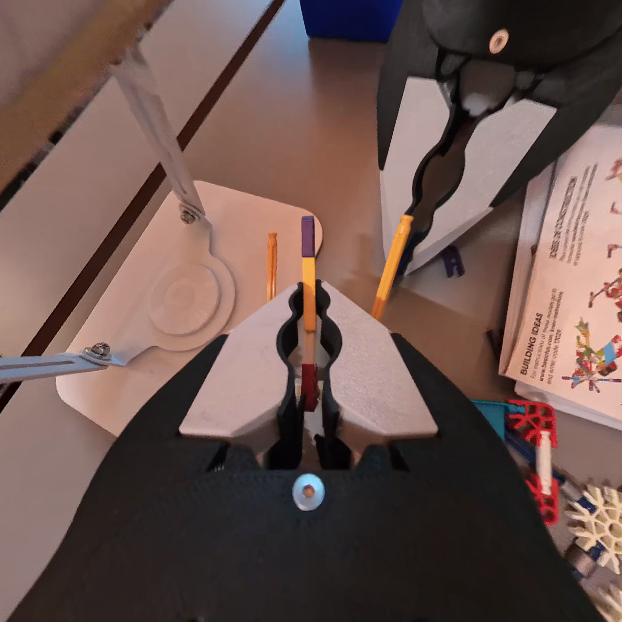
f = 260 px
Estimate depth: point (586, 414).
15.5 centimetres
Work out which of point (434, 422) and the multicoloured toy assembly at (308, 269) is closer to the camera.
Point (434, 422)
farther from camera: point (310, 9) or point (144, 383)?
Point (310, 9)
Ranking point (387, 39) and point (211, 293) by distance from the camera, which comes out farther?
Point (387, 39)
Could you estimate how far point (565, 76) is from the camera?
10.0 centimetres
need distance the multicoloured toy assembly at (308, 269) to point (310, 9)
32.6 centimetres
